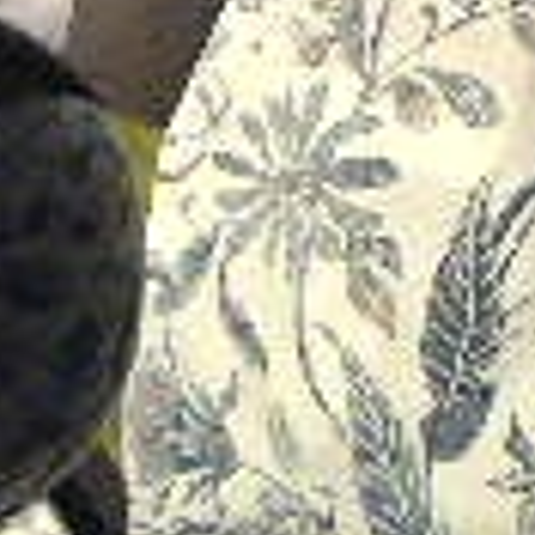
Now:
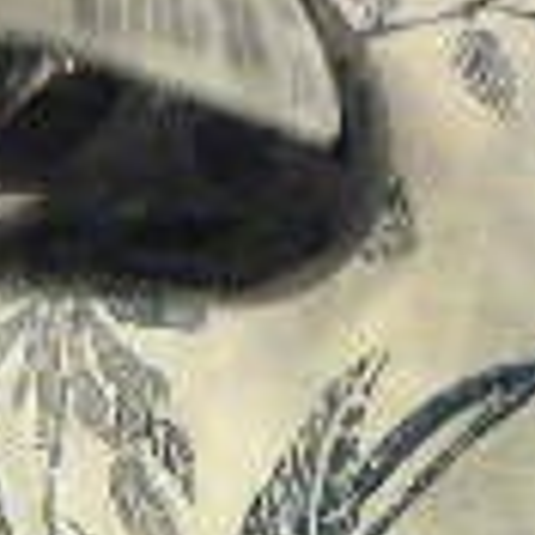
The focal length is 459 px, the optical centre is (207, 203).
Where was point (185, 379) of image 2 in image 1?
[391, 211]
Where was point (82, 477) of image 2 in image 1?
[323, 290]
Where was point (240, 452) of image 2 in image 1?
[429, 240]
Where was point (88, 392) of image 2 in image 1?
[324, 236]
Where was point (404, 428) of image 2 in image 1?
[510, 205]
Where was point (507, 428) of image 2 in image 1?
out of view
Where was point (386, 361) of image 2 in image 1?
[497, 175]
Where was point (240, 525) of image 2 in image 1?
[431, 282]
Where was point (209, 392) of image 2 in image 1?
[407, 213]
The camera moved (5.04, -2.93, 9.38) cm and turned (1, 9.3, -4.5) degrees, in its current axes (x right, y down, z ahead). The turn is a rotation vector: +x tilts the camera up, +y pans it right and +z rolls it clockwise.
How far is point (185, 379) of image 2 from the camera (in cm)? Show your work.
In image 1: (391, 211)
Lens distortion: too large to triangulate
Depth ≈ 10.2 cm
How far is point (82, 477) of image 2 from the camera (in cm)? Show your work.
In image 1: (323, 290)
Lens distortion: too large to triangulate
Depth ≈ 11.2 cm
